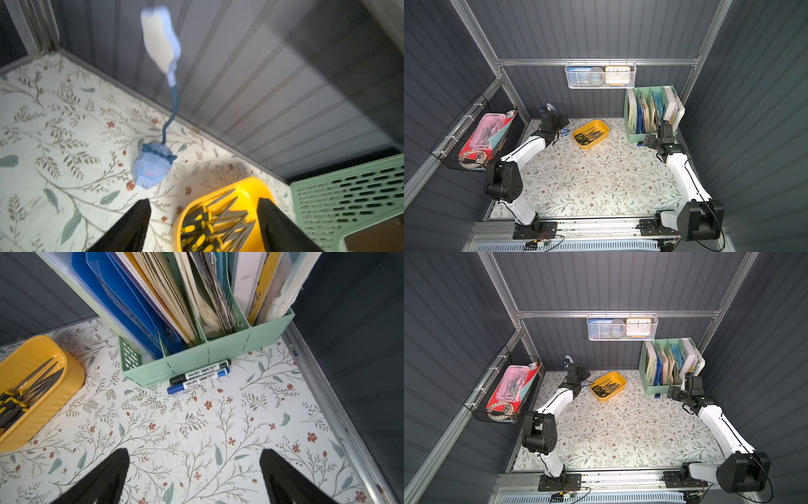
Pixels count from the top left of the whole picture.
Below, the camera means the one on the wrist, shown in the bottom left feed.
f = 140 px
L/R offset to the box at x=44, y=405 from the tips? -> Left by 12.8 inches
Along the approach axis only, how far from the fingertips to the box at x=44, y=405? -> Approx. 6.9 inches
